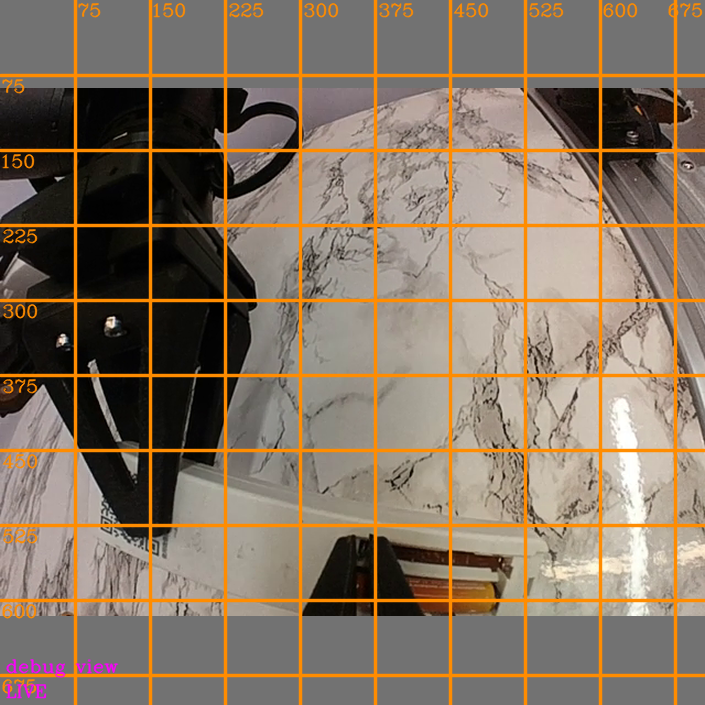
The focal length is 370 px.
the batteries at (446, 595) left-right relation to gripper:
right
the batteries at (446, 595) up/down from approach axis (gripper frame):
down 0.011 metres
